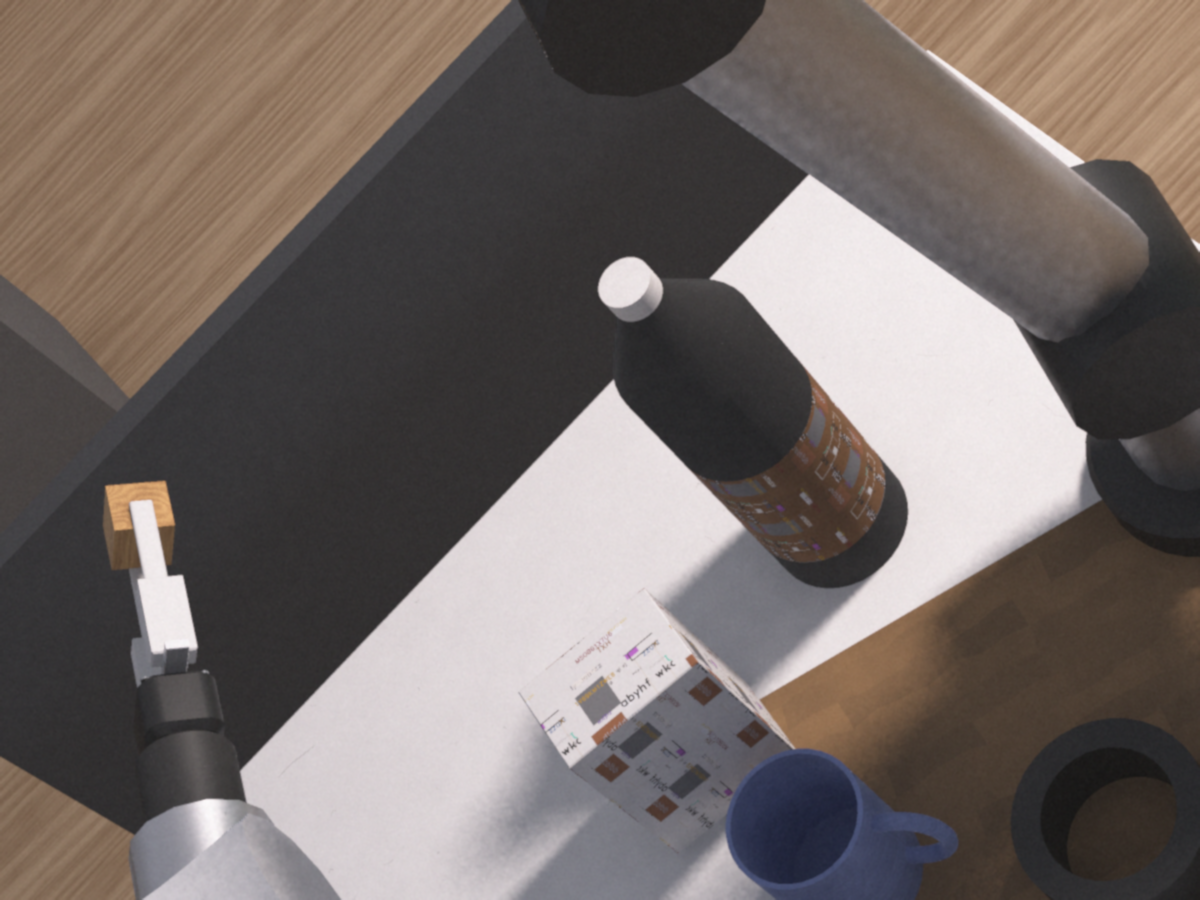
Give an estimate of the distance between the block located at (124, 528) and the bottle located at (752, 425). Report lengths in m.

0.35 m

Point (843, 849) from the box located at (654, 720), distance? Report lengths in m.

0.15 m

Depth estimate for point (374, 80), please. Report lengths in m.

3.15 m

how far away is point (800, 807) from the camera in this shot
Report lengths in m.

1.73 m

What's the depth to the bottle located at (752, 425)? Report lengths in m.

1.65 m

